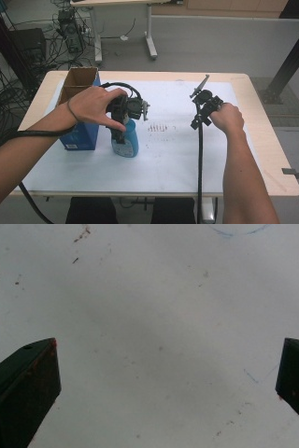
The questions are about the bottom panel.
distance from camera to the bare sheet at pixel (155, 312) (centimetres) = 17
point (118, 438) depth (centimetres) = 18
range to point (61, 232) (centimetres) = 16
point (101, 233) ↔ the bare sheet at pixel (155, 312) distance (centimetres) = 6
distance camera to point (225, 432) (centimetres) = 18
